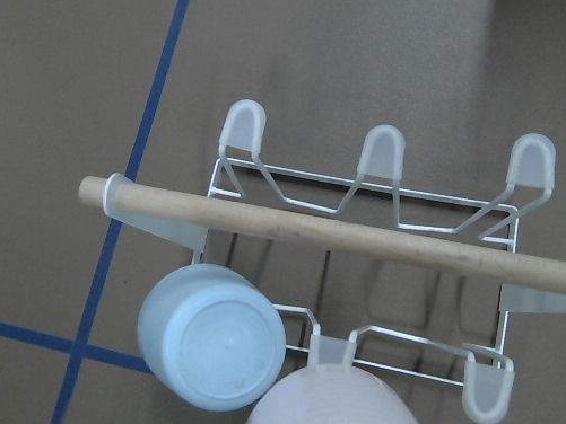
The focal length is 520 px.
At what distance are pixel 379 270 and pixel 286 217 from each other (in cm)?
18.0

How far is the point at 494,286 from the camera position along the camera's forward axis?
377 millimetres

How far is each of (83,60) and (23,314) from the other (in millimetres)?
214

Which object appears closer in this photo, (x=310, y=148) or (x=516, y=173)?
(x=516, y=173)

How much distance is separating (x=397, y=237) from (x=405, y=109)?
0.216 m

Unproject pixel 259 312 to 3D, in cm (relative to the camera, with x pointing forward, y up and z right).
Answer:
(24.2, -4.7, -1.1)

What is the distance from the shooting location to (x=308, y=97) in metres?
0.420

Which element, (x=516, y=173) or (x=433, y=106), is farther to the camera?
(x=433, y=106)

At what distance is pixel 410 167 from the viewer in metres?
0.400

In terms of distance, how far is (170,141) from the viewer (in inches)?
16.74

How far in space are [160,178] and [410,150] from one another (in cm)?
19.8

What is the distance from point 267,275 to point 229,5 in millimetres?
231

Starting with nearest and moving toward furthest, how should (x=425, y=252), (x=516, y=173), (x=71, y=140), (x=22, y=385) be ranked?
1. (x=425, y=252)
2. (x=516, y=173)
3. (x=22, y=385)
4. (x=71, y=140)

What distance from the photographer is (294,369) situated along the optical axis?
0.380 metres

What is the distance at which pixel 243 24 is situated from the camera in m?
0.439

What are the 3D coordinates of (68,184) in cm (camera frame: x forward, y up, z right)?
(42.7, 2.2, -17.3)

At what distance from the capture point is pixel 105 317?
1.321ft

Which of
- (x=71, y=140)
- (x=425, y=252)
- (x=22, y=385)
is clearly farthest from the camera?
(x=71, y=140)

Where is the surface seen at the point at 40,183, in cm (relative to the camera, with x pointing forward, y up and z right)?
(43.0, 2.3, -19.7)

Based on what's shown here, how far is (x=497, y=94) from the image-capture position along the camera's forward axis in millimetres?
404

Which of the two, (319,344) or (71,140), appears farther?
(71,140)

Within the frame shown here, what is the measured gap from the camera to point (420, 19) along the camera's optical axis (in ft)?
1.387

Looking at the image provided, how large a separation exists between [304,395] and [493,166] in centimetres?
28.7
